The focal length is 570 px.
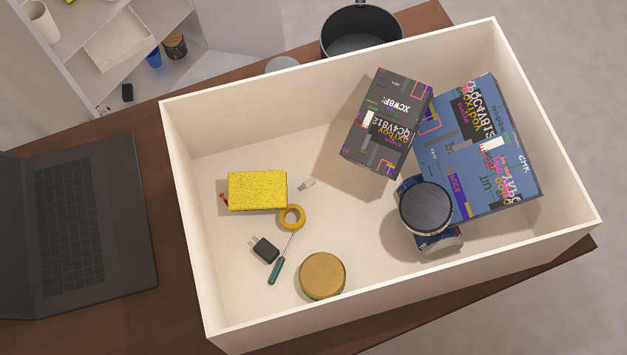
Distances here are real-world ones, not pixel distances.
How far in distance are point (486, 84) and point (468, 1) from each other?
57.44 inches

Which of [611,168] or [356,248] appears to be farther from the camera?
[611,168]

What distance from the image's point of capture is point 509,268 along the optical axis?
3.207 feet

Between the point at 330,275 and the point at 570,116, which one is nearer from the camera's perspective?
the point at 330,275

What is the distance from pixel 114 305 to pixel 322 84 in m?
0.549

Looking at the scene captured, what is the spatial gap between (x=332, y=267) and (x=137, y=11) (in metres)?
1.351

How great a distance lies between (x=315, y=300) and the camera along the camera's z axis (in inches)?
39.82

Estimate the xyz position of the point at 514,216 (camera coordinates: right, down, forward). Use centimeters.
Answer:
(38.1, 7.4, 107.4)

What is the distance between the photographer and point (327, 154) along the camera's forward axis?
1.138 metres

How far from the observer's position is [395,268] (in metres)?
1.039

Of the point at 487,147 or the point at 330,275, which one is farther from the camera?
the point at 330,275

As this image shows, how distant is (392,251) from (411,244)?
0.039m

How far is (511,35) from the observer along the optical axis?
7.091ft

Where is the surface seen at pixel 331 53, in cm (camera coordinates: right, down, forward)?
(4.0, -27.0, 123.6)

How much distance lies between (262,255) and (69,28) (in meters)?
1.022

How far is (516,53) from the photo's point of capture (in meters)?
2.128

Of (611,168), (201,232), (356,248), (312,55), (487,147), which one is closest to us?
(487,147)

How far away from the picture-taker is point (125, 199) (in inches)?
43.28

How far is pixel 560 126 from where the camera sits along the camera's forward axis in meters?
1.997

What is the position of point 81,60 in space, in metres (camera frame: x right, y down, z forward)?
(-0.765, -0.387, 1.870)

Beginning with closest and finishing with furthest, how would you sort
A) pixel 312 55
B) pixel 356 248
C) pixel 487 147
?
pixel 487 147 → pixel 356 248 → pixel 312 55

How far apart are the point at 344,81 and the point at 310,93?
0.066 metres

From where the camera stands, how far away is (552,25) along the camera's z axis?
7.139 feet
